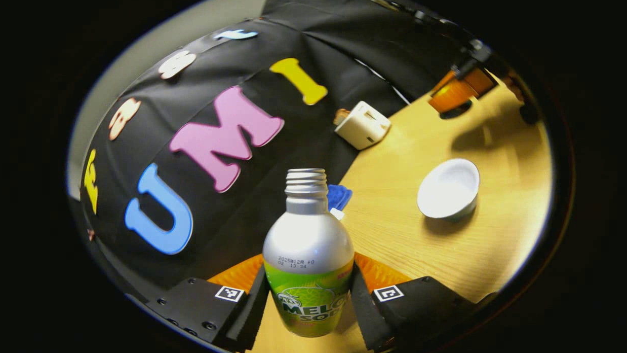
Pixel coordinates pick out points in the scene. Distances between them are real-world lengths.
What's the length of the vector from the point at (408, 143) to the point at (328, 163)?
Roughly 13.0 inches.

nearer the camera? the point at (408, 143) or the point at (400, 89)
the point at (408, 143)

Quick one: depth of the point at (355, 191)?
19.3 inches from the camera.

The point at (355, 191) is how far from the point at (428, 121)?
Around 13.2 inches, point to point.

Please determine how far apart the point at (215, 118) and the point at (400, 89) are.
33.1 inches or so.

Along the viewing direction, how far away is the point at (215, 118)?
It's 17.7 inches away.

